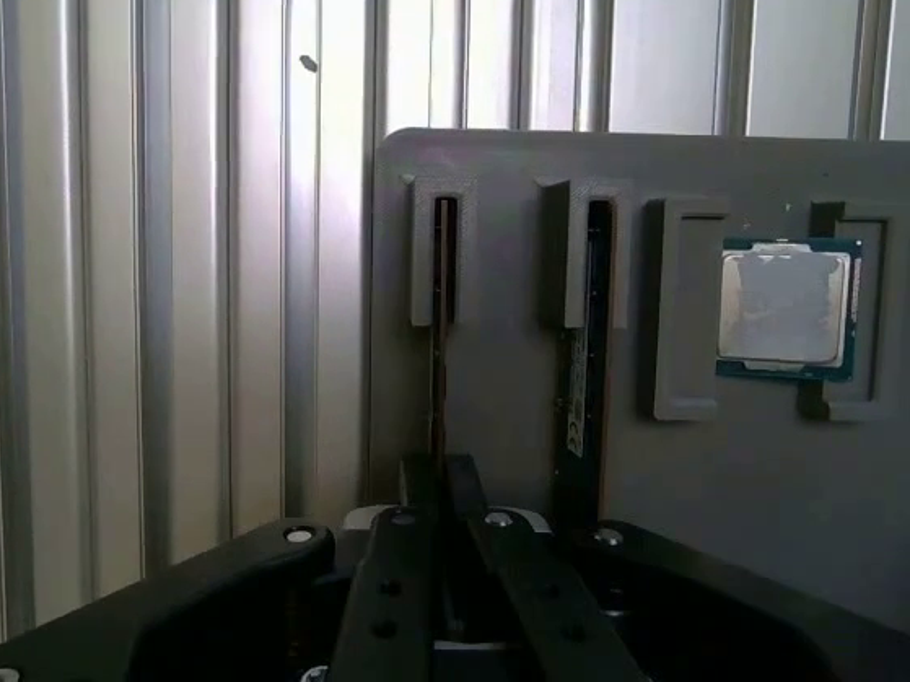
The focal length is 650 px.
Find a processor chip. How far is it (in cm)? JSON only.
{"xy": [788, 292], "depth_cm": 16.6}
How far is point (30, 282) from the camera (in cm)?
17.5
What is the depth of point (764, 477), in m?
0.179
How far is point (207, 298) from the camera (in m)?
0.177
